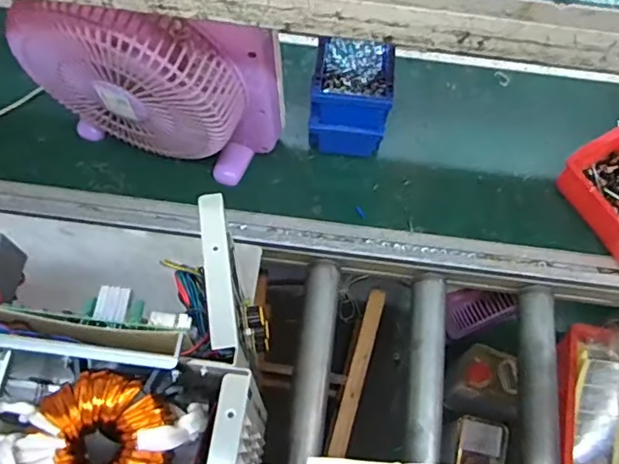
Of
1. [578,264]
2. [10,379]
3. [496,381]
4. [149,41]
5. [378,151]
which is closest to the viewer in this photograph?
[149,41]

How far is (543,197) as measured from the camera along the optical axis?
0.796 m

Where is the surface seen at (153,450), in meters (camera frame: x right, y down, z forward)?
(-0.119, 0.167, 0.419)

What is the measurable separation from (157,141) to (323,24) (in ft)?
1.111

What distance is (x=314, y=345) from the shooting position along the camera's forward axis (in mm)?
727

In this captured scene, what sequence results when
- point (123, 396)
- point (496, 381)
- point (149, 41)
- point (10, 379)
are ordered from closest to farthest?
point (123, 396), point (149, 41), point (10, 379), point (496, 381)

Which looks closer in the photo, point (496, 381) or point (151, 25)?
point (151, 25)

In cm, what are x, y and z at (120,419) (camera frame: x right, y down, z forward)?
(-14.7, 14.7, 43.1)

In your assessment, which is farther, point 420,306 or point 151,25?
point 420,306

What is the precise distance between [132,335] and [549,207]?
60.9 cm

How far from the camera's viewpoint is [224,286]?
454 mm

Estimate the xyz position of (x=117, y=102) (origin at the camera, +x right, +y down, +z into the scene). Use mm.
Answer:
(-220, -146, 662)

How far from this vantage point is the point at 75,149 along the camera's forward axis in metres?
0.815

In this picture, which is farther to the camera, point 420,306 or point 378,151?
point 378,151

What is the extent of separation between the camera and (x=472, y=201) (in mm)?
795

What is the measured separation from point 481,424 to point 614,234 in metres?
0.550

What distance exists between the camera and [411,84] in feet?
2.792

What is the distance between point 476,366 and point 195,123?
0.834 metres

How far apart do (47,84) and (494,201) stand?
0.598m

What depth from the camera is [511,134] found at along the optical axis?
0.893m

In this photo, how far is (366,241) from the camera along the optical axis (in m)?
0.774

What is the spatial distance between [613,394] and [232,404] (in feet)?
2.268

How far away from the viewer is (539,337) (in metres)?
0.727
